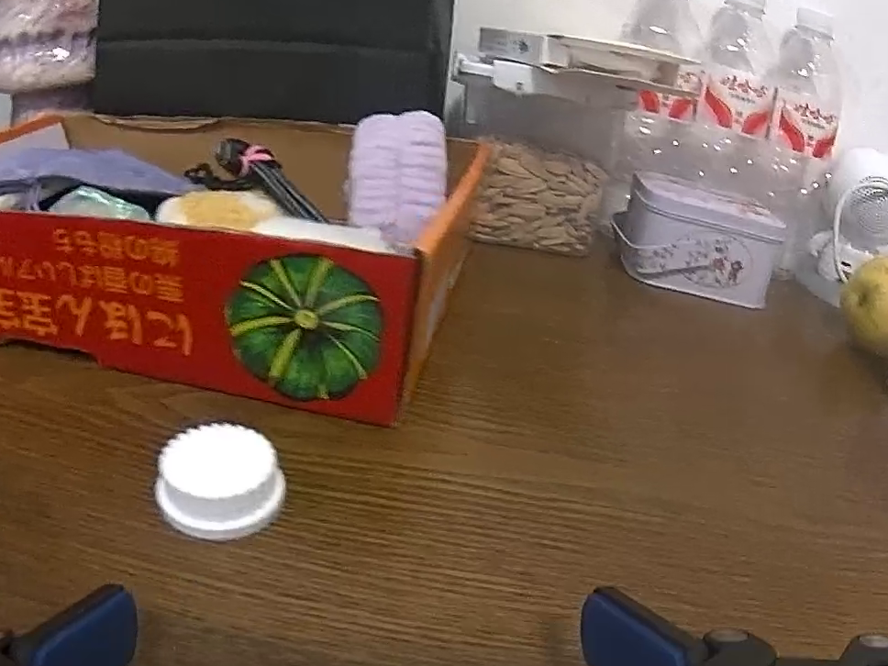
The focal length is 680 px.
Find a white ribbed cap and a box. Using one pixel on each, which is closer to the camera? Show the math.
White ribbed cap: pixel (223, 488), depth ≈ 20.0 cm
Box: pixel (131, 294), depth ≈ 24.9 cm
Comparison: 20.0 < 24.9
Closer: white ribbed cap
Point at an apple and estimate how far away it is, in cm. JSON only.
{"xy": [881, 297], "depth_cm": 33.6}
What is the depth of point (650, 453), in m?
0.257
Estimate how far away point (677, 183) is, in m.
0.416
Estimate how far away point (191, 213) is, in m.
0.283
